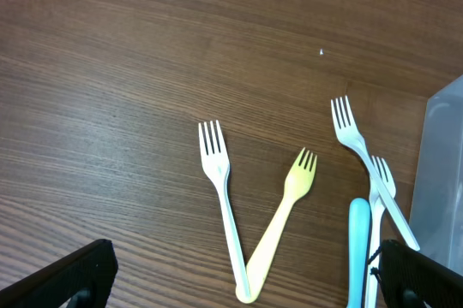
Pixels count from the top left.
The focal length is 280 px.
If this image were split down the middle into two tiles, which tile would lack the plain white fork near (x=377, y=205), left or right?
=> left
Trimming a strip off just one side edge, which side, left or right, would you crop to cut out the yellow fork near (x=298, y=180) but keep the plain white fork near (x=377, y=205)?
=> left
